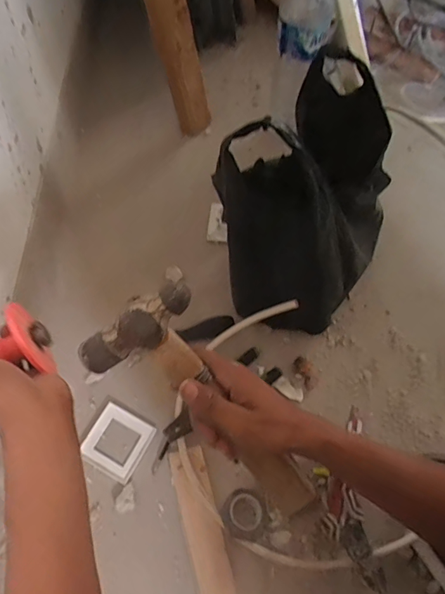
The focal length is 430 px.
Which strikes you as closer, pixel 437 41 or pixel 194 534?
pixel 194 534

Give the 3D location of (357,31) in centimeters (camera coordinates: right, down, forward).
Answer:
(26.9, -52.7, 85.8)

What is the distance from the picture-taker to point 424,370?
2.215 feet

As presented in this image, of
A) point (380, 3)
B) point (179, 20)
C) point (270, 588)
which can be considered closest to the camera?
point (270, 588)

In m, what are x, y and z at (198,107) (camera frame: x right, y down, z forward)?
(-0.047, -0.375, 0.857)

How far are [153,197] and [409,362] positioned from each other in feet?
1.858

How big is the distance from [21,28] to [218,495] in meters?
0.761

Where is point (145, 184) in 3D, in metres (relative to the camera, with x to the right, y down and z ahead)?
(-0.155, -0.225, 0.868)

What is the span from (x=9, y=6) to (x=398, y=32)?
0.791 metres

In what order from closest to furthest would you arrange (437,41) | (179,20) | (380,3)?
(179,20) → (437,41) → (380,3)

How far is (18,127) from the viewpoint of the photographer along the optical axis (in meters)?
0.665

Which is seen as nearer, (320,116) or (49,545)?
(49,545)

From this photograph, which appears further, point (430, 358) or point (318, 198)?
point (430, 358)

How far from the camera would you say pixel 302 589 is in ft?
1.823

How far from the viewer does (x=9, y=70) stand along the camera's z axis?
0.640 m

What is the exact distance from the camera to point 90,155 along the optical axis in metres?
0.840

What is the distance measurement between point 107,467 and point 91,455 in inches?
1.17

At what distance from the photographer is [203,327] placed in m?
0.710

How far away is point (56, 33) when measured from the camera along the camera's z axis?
0.806 metres

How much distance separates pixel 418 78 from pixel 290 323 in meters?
0.698

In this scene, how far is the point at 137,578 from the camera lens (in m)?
0.570

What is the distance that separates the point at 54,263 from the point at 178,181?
0.288 m

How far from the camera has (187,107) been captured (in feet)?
2.788
